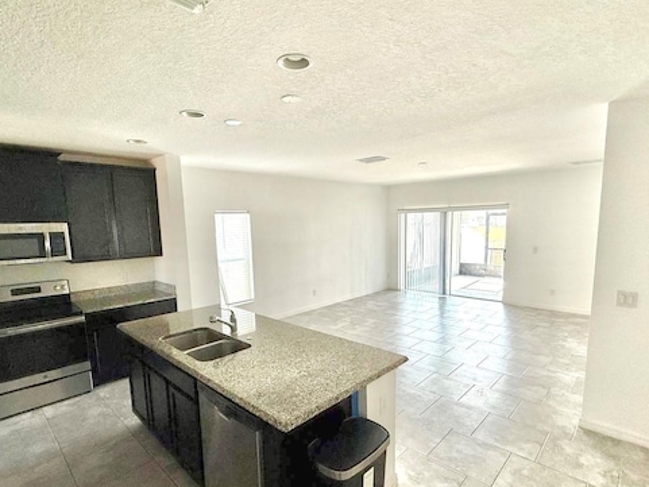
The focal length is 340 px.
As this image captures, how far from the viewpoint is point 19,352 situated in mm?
2952

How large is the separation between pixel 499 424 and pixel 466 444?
44cm

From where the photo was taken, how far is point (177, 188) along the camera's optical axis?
13.0 feet

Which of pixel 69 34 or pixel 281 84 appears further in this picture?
pixel 281 84

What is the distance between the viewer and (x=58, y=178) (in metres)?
3.42

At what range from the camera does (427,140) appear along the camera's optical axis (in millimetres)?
3516

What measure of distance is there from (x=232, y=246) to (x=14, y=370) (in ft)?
9.68

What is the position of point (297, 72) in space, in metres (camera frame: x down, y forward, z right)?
(-0.90, 1.87, -0.14)

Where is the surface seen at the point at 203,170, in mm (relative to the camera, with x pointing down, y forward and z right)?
(-998, 4896, -1716)

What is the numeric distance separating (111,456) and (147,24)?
2.77 meters

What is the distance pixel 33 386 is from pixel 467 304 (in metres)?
6.59

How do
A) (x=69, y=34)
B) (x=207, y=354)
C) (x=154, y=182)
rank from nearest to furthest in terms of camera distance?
(x=69, y=34)
(x=207, y=354)
(x=154, y=182)

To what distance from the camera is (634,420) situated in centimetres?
235

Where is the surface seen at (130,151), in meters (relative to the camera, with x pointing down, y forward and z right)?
(-0.95, 3.71, -2.07)

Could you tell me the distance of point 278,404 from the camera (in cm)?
138

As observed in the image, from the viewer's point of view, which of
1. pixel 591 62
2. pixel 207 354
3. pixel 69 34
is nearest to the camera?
pixel 69 34

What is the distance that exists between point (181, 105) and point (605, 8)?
224 cm

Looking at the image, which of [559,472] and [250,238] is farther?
[250,238]

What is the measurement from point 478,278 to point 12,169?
32.2 ft

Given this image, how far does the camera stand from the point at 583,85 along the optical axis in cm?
214

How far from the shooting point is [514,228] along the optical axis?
6328 millimetres

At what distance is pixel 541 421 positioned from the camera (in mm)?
2635

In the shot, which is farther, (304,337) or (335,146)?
(335,146)
